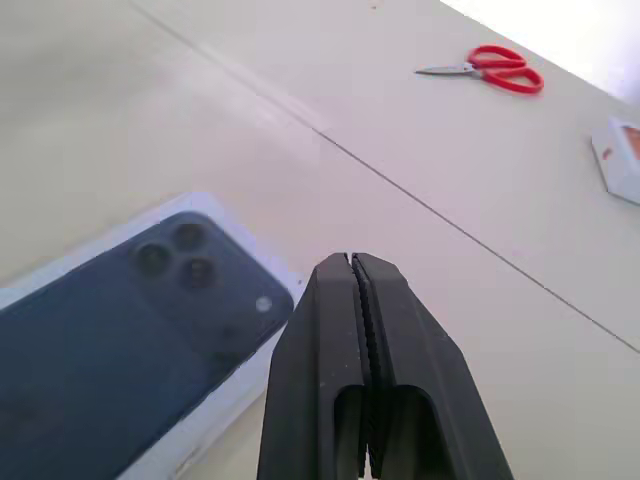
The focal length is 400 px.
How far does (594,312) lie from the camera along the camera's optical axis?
248mm

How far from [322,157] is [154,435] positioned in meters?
0.203

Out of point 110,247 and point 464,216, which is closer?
point 110,247

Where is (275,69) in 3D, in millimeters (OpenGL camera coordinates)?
(-34, 147, -340)

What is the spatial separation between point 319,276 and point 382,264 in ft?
0.047

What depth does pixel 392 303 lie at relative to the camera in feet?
0.234

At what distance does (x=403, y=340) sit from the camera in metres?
0.064

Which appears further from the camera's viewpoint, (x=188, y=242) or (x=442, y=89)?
(x=442, y=89)

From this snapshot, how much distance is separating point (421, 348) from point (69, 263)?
0.162 meters

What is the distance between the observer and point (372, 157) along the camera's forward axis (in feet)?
0.964

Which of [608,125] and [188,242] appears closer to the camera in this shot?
[188,242]

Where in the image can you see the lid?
(120,351)

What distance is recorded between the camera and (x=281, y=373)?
63 mm

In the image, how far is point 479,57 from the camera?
424mm

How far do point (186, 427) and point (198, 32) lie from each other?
13.05 inches

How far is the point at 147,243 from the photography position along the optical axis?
0.586ft

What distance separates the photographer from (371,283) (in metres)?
0.077

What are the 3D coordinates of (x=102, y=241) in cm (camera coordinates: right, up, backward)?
(-9.6, -0.1, -17.8)
